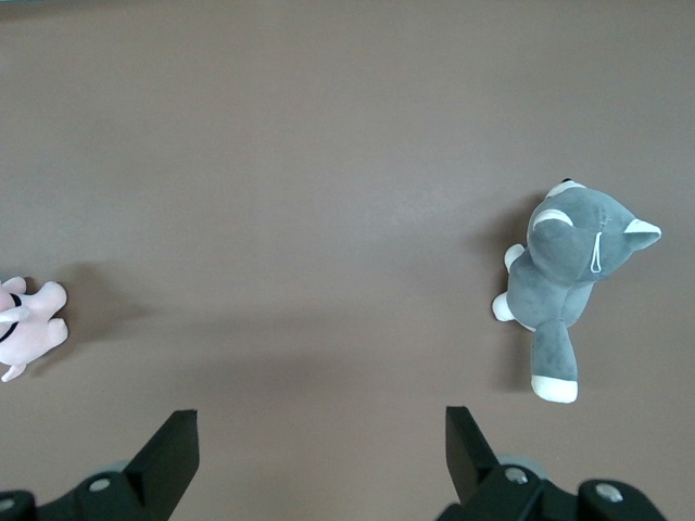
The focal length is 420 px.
I need the approach-axis distance from the fingertips to the toy @ 582,233. -> Looks like 30.3 centimeters.
What's the left-right separation from the fingertips to the toy @ 582,233? -> My estimate is 27.0 centimeters right.
From the gripper's perspective, how far above or below its aim is the toy @ 582,233? -> 5.6 centimeters up in the tool frame.
